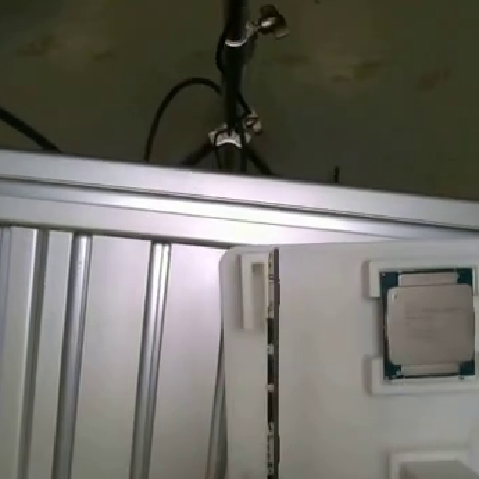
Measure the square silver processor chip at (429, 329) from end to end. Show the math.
Physical size ≈ 5.0 cm
Edge pixels: (429, 272), (429, 375)
Apparent size = 375 − 272 = 103 px
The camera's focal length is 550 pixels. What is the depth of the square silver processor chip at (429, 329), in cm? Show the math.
Distance from the camera = focal length × physical size / apparent size = 550 × 5.0 / 103 = 26.7 cm
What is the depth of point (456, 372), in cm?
26.5
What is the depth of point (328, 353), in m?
0.274
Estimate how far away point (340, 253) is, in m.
0.273
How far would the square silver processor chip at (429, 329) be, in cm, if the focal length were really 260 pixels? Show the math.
Distance from the camera = focal length × physical size / apparent size = 260 × 5.0 / 103 = 12.6 cm
